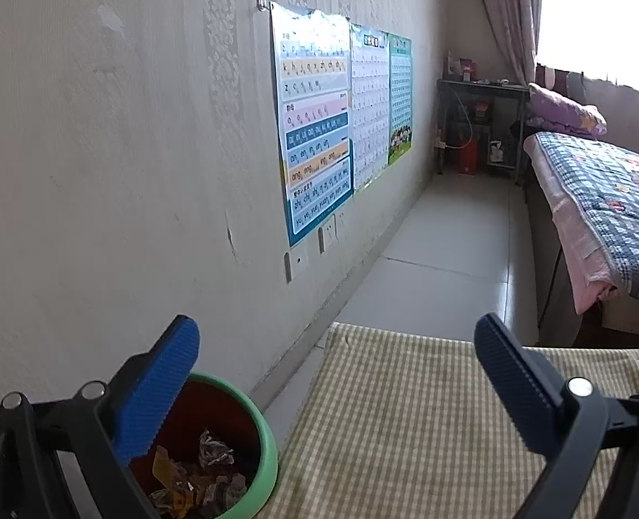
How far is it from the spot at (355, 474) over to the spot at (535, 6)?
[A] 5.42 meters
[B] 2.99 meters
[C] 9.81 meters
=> [B]
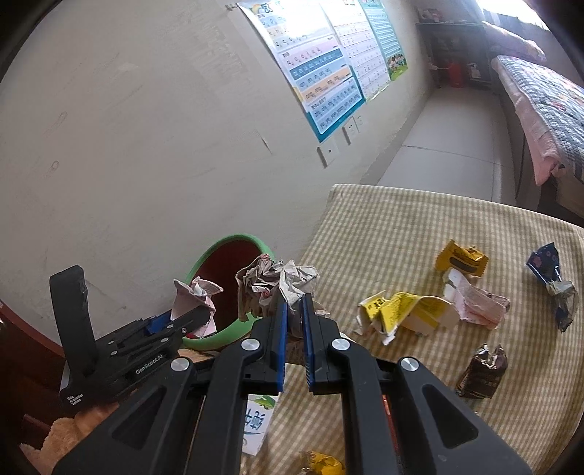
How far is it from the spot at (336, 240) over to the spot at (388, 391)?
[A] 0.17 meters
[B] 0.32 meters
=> [B]
